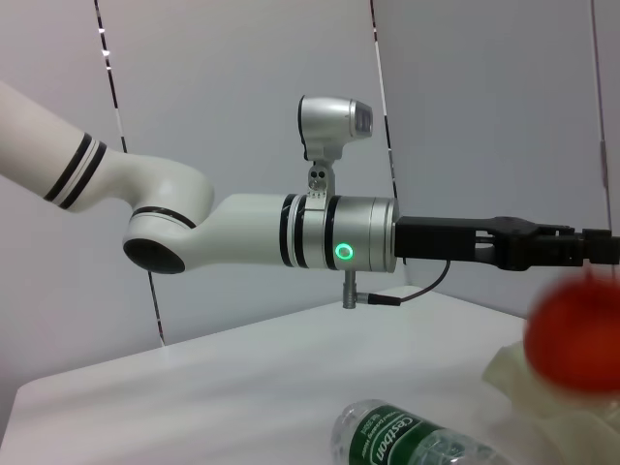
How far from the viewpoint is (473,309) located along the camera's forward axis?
79.7 cm

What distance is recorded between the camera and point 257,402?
0.599m

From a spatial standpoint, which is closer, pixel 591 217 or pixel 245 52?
pixel 591 217

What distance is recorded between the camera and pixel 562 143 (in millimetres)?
622

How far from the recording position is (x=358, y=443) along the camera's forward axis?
392 millimetres

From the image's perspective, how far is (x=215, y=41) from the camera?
33.06 inches

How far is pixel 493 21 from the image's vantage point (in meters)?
0.679

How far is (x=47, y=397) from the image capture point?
2.307ft

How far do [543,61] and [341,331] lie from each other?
40.8 cm

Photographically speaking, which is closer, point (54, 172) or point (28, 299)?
point (54, 172)

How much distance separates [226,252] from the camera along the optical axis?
1.464 feet

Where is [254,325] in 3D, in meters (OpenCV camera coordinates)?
(-0.092, 0.135, 0.873)

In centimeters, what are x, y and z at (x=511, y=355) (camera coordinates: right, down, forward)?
(15.9, 9.9, 48.2)

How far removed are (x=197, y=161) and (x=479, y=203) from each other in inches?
15.71

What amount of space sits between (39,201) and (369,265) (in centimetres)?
55.2

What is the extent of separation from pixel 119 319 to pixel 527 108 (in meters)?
0.607

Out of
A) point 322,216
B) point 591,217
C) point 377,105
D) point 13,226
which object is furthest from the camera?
point 377,105
